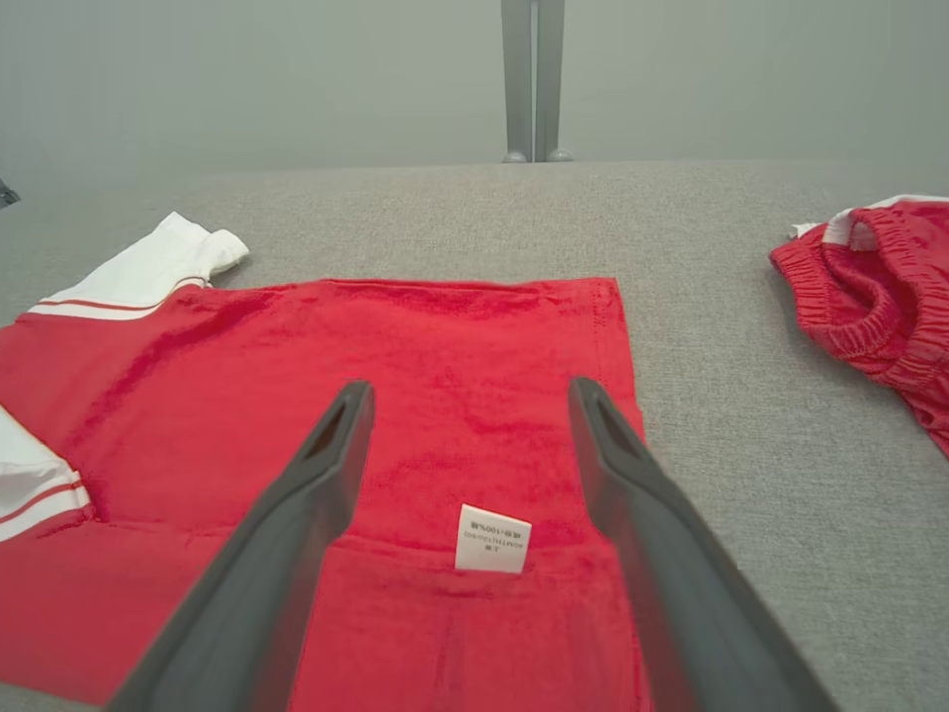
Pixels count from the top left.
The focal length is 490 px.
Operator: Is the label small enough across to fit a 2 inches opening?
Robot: Yes.
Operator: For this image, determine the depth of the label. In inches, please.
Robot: 7.0 inches.
